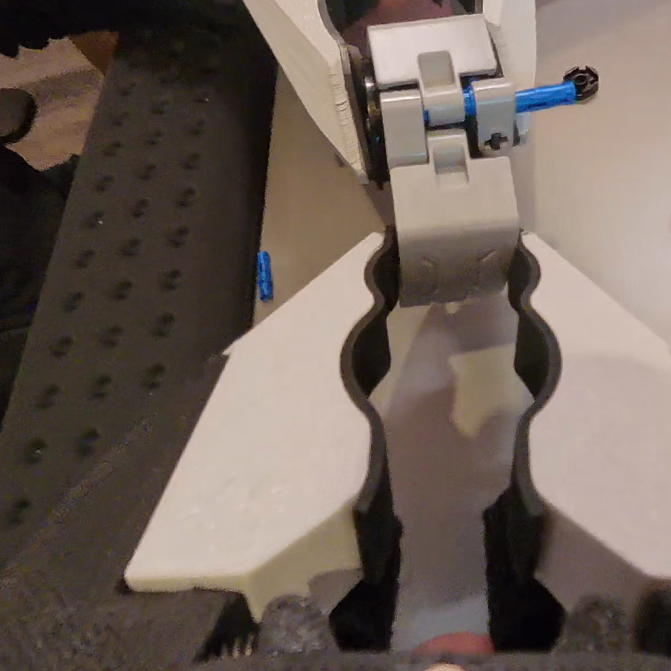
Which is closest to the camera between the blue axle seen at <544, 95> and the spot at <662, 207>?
the blue axle seen at <544, 95>
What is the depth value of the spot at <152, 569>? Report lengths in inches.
2.8 inches
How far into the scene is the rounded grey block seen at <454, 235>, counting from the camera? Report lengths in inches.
4.6 inches
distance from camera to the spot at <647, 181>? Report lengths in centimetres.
21.1 centimetres
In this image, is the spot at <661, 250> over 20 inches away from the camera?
no
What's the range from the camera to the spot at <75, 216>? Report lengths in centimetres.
30.7 centimetres
